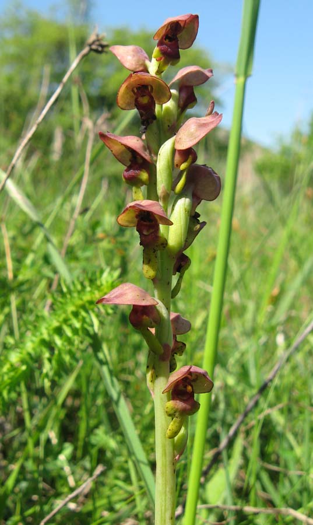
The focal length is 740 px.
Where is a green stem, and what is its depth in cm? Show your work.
Position in the image: (161, 400)
Edge pixels: (163, 232), (163, 524)
Size in pixels = 524 - 232 = 292 px
Actual size ≈ 6.7 cm
Depth = focal length · actual size / size in pixels = 740 · 6.7 / 292 = 17.0 cm
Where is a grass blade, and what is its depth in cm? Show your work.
Position in the image: (124, 419)
Edge pixels: (95, 335), (153, 505)
Size in pixels = √((153 - 95)² + (505 - 335)²) = 180 px
Actual size ≈ 4.8 cm
Depth = focal length · actual size / size in pixels = 740 · 4.8 / 180 = 19.7 cm
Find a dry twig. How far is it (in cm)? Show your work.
Position in the image: (77, 205)
Edge pixels: (48, 310), (91, 122)
Size in pixels = √((91 - 48)² + (310 - 122)²) = 193 px
Actual size ≈ 7.7 cm
Depth = focal length · actual size / size in pixels = 740 · 7.7 / 193 = 29.5 cm
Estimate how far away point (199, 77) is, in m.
0.183
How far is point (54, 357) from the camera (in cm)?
21.4
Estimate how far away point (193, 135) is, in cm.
16.7
